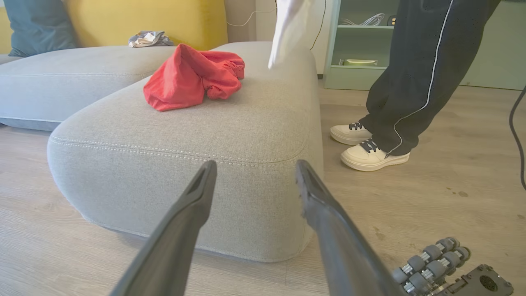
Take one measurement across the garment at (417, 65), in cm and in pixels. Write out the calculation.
True span ~ 20.8 cm
Opposite edges: (390, 53), (459, 83)
Apparent span = sqrt((459 - 390)**2 + (83 - 53)**2) = 75 px
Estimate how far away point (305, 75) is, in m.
0.617
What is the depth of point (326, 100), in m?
1.361
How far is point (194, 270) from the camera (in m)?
0.488
